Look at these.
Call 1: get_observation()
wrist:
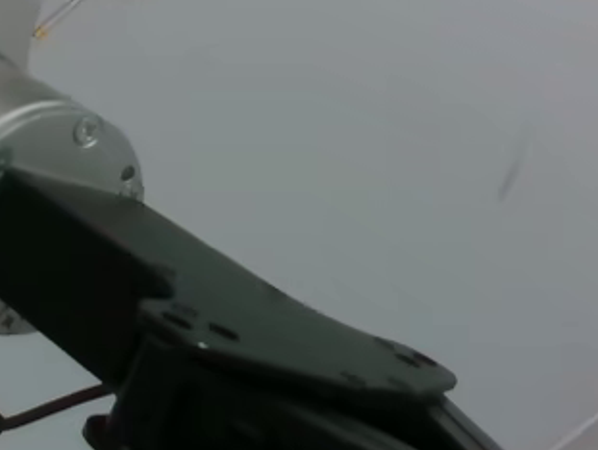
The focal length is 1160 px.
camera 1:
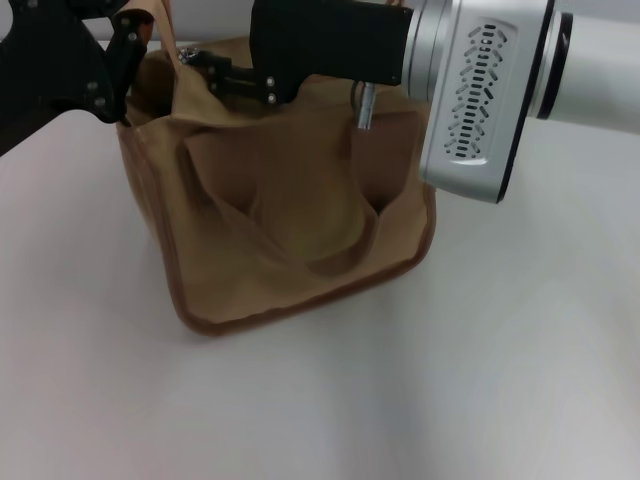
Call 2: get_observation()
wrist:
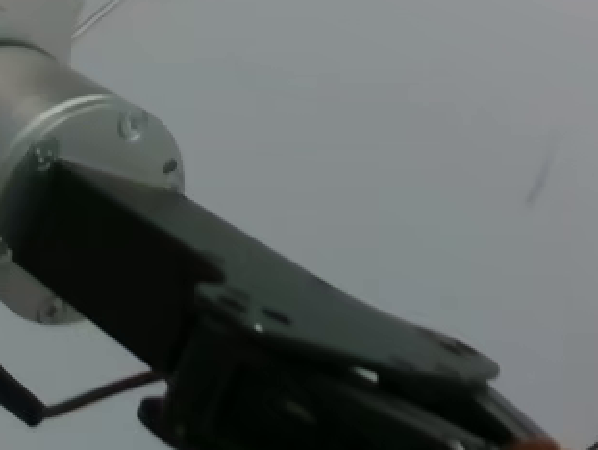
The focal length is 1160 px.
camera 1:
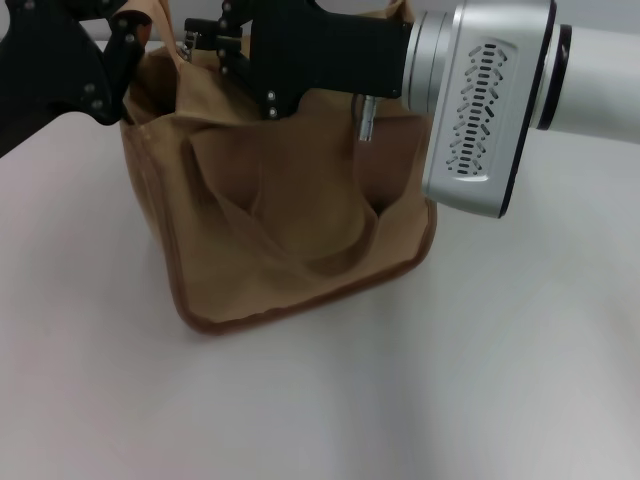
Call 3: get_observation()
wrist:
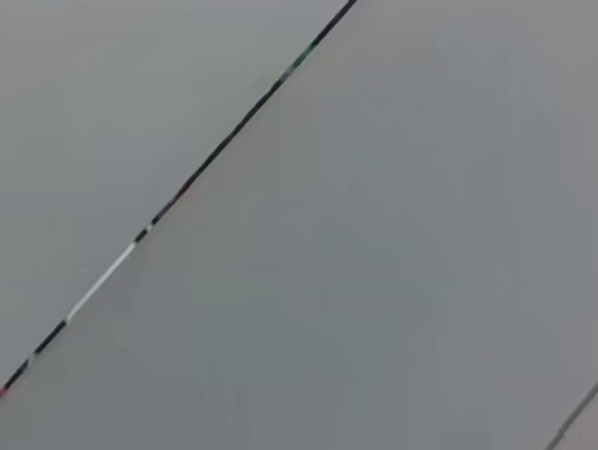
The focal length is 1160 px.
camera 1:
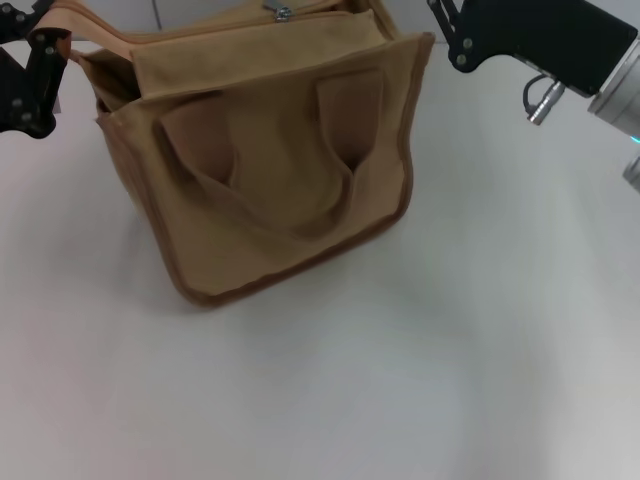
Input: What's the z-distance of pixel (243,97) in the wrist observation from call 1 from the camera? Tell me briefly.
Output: It's 0.674 m away.
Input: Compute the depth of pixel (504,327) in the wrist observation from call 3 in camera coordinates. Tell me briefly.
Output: That's 0.665 m.
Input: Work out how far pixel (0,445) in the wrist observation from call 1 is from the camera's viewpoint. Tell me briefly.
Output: About 0.685 m from the camera.
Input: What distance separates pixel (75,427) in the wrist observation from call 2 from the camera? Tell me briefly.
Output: 0.693 m from the camera.
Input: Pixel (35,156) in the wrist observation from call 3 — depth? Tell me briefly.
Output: Estimated at 0.779 m.
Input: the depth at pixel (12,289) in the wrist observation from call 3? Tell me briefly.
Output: Roughly 0.759 m from the viewpoint.
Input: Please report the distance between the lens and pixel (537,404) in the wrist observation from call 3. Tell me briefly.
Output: Its depth is about 0.646 m.
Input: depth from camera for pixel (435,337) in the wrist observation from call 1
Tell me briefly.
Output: It's about 0.717 m away.
